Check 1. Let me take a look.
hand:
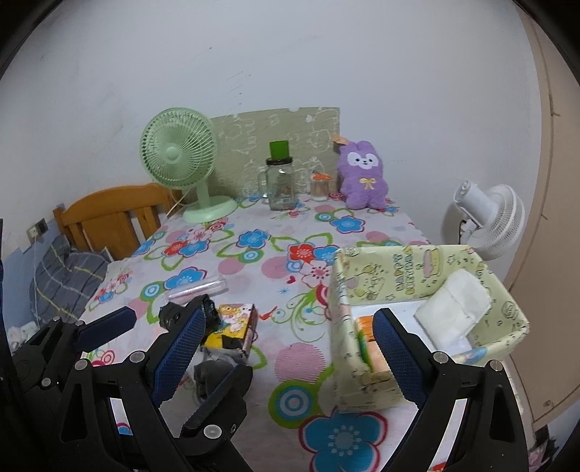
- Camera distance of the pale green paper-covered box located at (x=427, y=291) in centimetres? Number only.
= 25.8
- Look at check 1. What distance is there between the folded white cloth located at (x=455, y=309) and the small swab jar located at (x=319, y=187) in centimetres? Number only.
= 50.2
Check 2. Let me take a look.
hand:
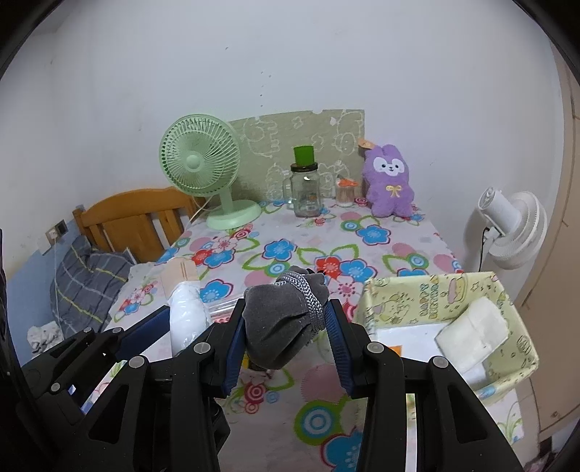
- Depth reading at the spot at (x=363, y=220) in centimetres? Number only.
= 54.8
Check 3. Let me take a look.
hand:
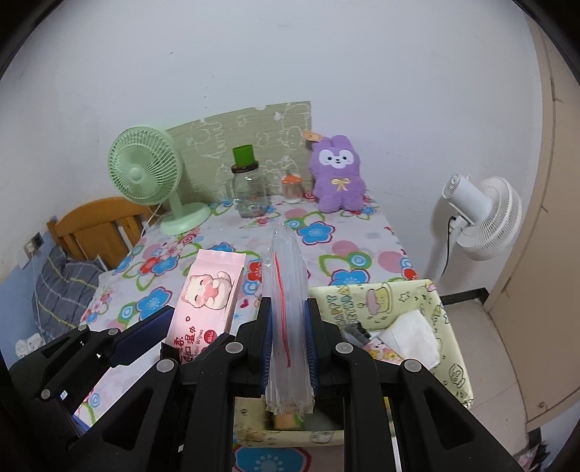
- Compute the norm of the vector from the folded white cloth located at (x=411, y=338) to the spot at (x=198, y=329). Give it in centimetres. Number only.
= 19.9
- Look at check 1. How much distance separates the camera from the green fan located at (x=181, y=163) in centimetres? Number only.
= 46.0
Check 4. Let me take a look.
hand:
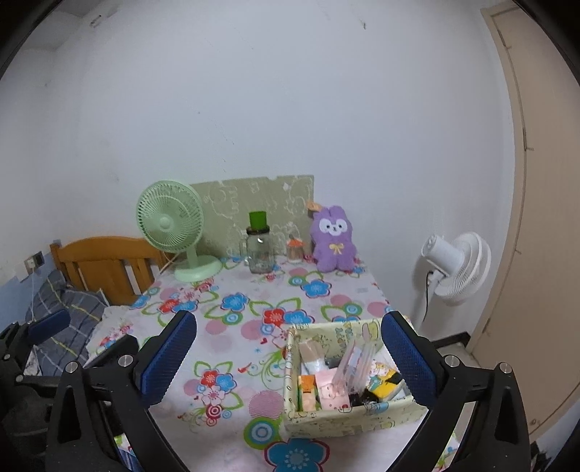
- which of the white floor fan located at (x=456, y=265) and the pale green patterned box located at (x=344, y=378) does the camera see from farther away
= white floor fan
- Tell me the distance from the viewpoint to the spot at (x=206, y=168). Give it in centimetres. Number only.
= 70.3
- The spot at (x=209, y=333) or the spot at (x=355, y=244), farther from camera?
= spot at (x=355, y=244)
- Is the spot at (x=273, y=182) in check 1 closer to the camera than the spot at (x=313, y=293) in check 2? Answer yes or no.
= no
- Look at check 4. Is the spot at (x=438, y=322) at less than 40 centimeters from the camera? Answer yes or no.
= no
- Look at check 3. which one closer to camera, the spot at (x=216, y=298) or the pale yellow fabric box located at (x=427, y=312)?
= spot at (x=216, y=298)
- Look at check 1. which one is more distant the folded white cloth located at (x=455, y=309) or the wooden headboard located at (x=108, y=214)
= wooden headboard
